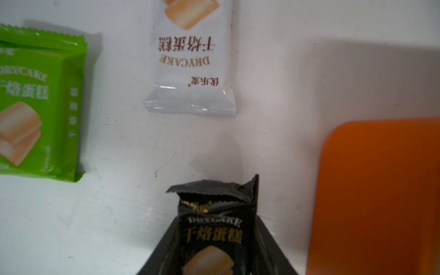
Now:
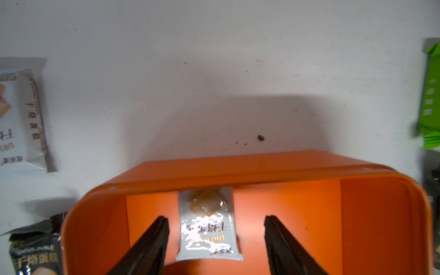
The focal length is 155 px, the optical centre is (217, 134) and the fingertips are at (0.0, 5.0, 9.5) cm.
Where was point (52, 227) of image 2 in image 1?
[253, 194]
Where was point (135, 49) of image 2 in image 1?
out of view
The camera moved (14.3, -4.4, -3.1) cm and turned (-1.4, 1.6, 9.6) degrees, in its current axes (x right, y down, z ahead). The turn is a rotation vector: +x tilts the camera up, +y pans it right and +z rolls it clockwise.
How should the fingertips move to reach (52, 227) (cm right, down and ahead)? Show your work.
Same point in image 1: (253, 194)
Lens distortion: small
Without the rotation = (253, 194) rotated by (1.4, -1.6, -9.6) degrees = (257, 183)
Shift in x = 257 - 52 = 205 px
Pixels from centre = 257 - 217 = 40 px
Depth = (focal length * move right - pixels from centre * move ahead) / shift = (155 * 14.3 - 40 * (-3.1)) / 205 = (2216.5 - (-124)) / 205 = 2340.5 / 205 = 11.4 cm
Right of the camera ≈ -12.2 cm
Down from the camera ≈ 6.5 cm
Offset = (right, down, depth) - fingertips = (-12.2, 6.5, 11.4) - (0.0, 5.0, 9.5) = (-12.2, 1.5, 1.9) cm
Would closing now pinch that exact spot? no
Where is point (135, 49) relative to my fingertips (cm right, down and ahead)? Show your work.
Same point in image 1: out of view, so can't triangulate
Depth ≈ 12.6 cm
Right of the camera ≈ -6.7 cm
Down from the camera ≈ -6.6 cm
Offset = (right, down, depth) - fingertips = (-6.7, -6.6, 12.6) - (0.0, 5.0, 9.5) = (-6.7, -11.6, 3.1) cm
Would closing now pinch that exact spot? no
